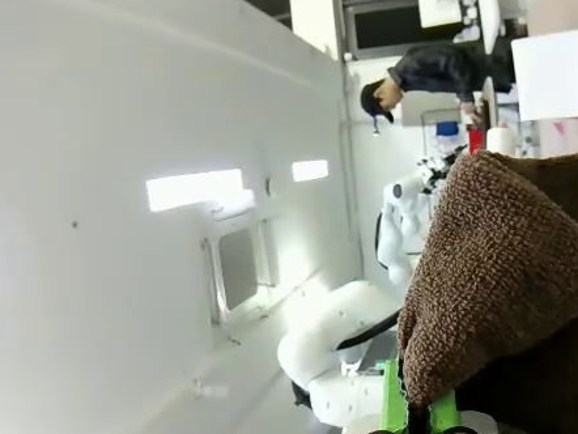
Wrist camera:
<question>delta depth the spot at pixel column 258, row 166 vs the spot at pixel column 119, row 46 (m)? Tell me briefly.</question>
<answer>It's 1.54 m deeper.</answer>
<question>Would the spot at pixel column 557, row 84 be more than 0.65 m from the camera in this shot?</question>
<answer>No.</answer>
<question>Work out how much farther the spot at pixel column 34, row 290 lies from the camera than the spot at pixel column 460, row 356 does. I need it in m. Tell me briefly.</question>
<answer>1.71 m more distance.</answer>
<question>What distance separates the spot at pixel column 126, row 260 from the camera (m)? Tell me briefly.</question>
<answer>Around 2.39 m.</answer>
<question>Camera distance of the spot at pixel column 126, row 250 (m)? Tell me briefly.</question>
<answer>The spot at pixel column 126, row 250 sits about 2.40 m away.</answer>
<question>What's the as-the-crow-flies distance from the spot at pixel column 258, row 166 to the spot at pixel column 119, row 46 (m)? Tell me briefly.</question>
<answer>approx 1.76 m</answer>
